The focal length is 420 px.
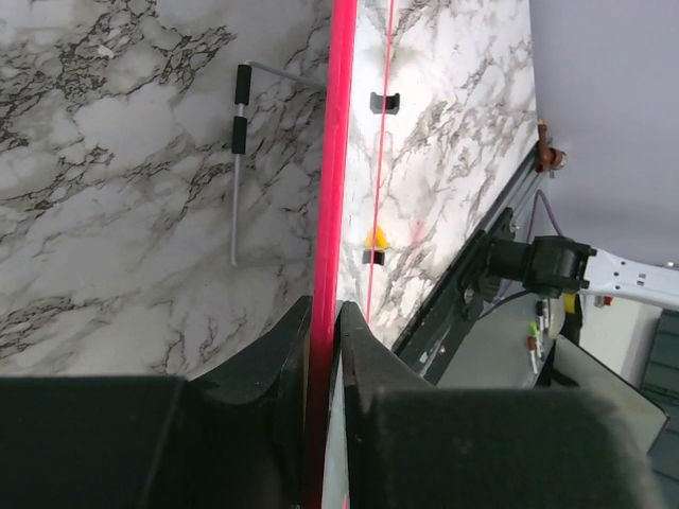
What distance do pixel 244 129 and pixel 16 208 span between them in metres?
0.146

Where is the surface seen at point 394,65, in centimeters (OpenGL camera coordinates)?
(5.4, 20.2, -43.0)

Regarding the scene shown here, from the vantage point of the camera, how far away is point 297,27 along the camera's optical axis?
33.0cm

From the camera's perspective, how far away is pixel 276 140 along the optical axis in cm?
33.4

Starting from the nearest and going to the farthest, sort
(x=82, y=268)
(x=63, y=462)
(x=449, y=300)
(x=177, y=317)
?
(x=63, y=462) < (x=82, y=268) < (x=177, y=317) < (x=449, y=300)

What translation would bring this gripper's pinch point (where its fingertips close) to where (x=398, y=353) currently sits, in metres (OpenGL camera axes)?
(0.080, -0.106, -0.400)

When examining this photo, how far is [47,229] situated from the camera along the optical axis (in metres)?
0.229

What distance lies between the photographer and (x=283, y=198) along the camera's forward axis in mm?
350

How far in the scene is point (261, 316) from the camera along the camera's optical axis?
355 millimetres

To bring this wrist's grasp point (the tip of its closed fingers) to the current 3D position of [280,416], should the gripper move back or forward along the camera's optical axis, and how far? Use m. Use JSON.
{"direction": "back", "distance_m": 0.074}

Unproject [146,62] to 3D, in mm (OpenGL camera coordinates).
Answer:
(-120, 121, -252)

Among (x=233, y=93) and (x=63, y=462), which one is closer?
(x=63, y=462)

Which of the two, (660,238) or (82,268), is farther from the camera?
(660,238)

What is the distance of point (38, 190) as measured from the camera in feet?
0.730

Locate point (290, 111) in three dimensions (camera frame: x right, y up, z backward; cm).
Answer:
(-4.3, 12.1, -34.0)

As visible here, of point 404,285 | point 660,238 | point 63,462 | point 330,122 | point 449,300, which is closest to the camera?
point 63,462

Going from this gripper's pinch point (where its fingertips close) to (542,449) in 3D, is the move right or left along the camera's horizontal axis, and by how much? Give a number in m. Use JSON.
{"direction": "right", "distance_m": 0.022}

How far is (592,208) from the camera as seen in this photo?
2.806 feet

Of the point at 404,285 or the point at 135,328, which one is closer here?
the point at 135,328

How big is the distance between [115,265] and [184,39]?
0.151m

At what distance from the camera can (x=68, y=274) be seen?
24.0 centimetres

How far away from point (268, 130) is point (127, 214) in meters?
0.126

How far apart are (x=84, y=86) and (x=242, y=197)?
123mm

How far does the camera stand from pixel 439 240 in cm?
56.5

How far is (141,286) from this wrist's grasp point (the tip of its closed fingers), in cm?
17.7

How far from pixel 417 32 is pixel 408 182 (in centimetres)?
16.2

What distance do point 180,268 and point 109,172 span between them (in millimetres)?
78
